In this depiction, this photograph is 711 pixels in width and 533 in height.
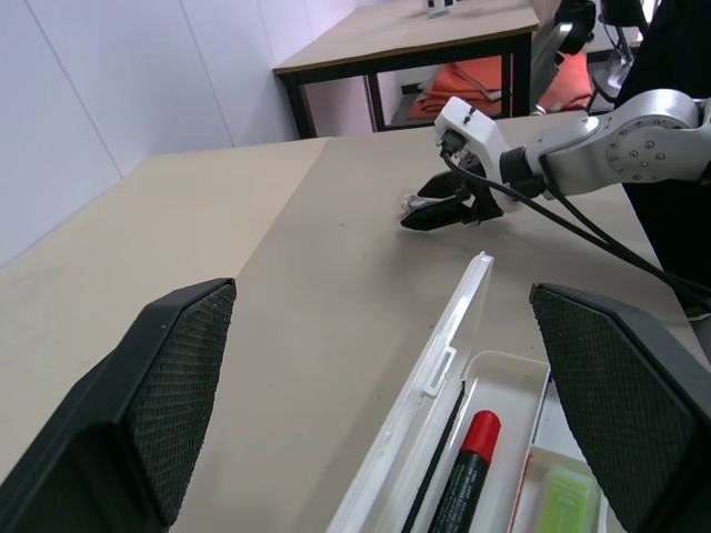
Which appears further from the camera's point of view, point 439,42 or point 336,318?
point 439,42

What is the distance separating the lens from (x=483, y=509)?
0.759 ft

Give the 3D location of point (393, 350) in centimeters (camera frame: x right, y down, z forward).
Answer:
(3.0, 6.3, 33.7)

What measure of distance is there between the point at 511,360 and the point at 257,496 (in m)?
0.189

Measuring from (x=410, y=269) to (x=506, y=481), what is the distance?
0.695 feet

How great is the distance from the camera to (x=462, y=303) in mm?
216

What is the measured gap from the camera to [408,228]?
1.501 ft

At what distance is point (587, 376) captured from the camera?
0.263 ft

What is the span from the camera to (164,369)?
66 millimetres

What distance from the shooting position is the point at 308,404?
309 mm

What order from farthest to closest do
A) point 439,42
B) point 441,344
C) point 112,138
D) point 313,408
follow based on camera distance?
1. point 439,42
2. point 112,138
3. point 313,408
4. point 441,344

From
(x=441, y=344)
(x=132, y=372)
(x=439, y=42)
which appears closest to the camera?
(x=132, y=372)

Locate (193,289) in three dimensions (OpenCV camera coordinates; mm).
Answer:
(-33, 4, 89)

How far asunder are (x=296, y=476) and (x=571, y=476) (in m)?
0.156

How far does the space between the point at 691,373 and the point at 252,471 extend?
0.263 m

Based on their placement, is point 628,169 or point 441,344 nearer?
point 441,344

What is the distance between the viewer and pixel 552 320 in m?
0.095

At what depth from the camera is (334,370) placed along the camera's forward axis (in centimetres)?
33.1

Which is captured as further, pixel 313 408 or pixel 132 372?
pixel 313 408

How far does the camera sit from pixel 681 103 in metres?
0.311

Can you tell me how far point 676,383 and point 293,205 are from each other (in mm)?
538

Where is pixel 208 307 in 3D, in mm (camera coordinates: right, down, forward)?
(-29, 8, 86)

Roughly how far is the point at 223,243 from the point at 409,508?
372 mm
